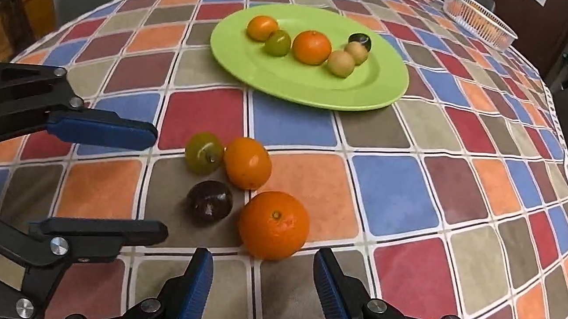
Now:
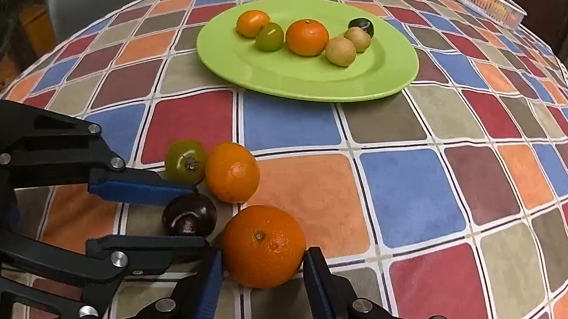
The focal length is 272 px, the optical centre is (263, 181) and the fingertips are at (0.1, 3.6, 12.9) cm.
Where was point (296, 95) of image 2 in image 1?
[300, 100]
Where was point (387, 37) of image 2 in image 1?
[382, 52]
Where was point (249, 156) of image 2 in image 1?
[263, 151]
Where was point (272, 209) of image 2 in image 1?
[284, 196]
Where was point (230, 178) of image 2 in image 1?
[247, 169]
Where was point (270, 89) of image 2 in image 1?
[278, 92]
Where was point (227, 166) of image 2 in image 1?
[245, 158]
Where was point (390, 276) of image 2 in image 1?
[374, 259]
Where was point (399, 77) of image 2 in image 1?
[390, 92]
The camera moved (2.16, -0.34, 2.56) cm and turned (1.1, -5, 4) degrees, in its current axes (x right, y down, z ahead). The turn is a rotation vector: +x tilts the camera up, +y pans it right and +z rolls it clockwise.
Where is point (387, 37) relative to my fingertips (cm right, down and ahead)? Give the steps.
Same point in image 1: (382, 52)
Lens distortion: too large to triangulate
Estimated depth: about 24.2 cm
Right of the camera: about 13.5 cm
Down from the camera: about -15.7 cm
Offset = (right, down, depth) - fingertips = (13.5, -15.7, 24.2) - (0.1, 3.6, 12.9) = (13.4, -19.3, 11.3) cm
Between the fingers? no
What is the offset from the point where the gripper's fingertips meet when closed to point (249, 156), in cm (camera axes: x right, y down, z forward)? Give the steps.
Same point in image 1: (263, 151)
Lens distortion: small
Corrected for the turn = (263, 151) rotated by (-1.1, 5, -4) degrees = (285, 155)
Shift in x = 285 - 249 = 36 px
Pixels from centre = 285 - 263 = 22 px
Depth = (focal length * move right - pixels from centre * move ahead) / shift = (272 * 2.16 - 22 * 2.56) / 36 = (587.52 - 56.32) / 36 = 531.2 / 36 = 14.8 cm
Right of the camera = (x - centre x) * depth / focal length = (249 - 263) * 14.8 / 272 = -0.8 cm
Down from the camera = (y - centre y) * depth / focal length = (156 - 181) * 14.8 / 272 = -1.4 cm
Offset = (right, down, depth) - fingertips = (-0.8, -1.4, 14.8) - (0.1, 3.6, 12.9) = (-0.9, -5.0, 1.9) cm
Between the fingers? no
